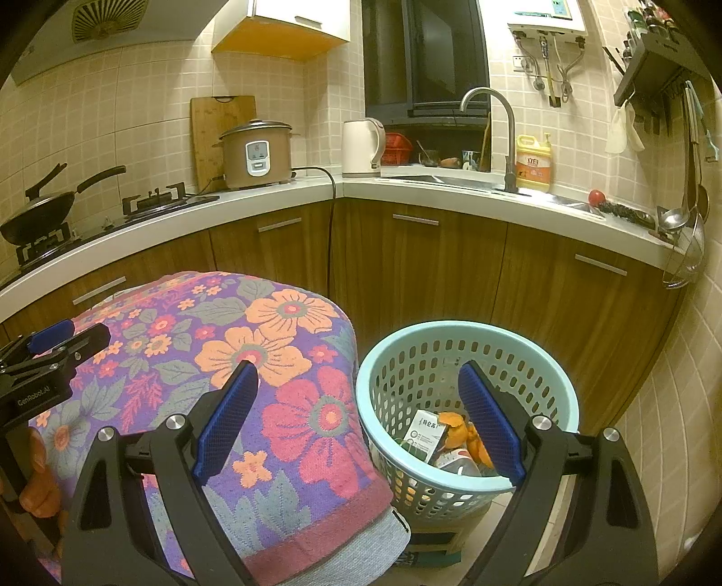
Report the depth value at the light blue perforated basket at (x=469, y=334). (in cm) The light blue perforated basket at (x=469, y=334) lies at roughly 39.8cm from the camera.
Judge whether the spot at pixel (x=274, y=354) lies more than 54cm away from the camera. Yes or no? no
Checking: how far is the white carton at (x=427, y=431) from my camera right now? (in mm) Along the camera's viewing axis, the white carton at (x=427, y=431) is 375mm out.
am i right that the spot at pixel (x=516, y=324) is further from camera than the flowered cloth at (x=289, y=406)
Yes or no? yes
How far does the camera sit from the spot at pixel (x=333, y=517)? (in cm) The spot at pixel (x=333, y=517) sits 13.0cm from the camera.
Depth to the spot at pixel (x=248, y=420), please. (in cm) In this image, the depth of the spot at pixel (x=248, y=420) is roughly 19.1cm.
